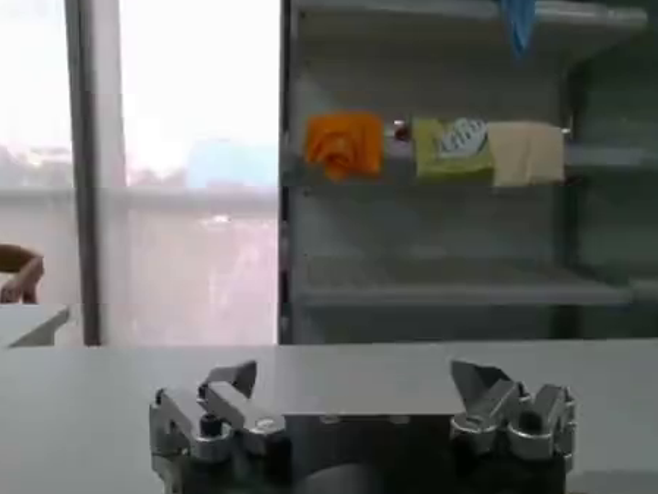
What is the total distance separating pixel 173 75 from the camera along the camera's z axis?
1.667 meters

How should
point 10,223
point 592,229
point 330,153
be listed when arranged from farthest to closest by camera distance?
point 10,223 → point 592,229 → point 330,153

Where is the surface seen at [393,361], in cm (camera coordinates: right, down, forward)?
(7.9, 14.0, 59.1)

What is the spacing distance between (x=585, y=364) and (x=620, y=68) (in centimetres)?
113.5

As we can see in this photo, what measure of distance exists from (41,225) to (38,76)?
512mm

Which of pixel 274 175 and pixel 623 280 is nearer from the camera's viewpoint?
pixel 623 280

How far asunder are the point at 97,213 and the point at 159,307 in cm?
40.1

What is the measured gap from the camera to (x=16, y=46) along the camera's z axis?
1633 mm

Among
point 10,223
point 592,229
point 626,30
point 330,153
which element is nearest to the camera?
point 330,153

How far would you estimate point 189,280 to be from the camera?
5.786ft

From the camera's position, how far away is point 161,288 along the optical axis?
1.767 m

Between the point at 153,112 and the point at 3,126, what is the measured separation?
1.708ft

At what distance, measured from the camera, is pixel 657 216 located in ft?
4.847

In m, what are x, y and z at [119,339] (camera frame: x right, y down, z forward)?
(-0.779, 0.344, 1.785)

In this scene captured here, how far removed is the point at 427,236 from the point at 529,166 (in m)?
0.455

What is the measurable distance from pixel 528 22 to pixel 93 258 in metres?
1.561

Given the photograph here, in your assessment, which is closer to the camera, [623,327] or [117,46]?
[623,327]

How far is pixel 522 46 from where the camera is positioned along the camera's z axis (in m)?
1.167

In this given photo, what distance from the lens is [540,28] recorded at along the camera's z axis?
49.83 inches

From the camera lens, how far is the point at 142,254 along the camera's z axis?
5.736ft

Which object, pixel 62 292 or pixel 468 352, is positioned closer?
pixel 468 352

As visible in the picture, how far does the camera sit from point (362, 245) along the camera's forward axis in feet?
5.141

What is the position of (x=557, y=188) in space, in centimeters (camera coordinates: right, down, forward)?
(75.3, -19.3, 159.4)
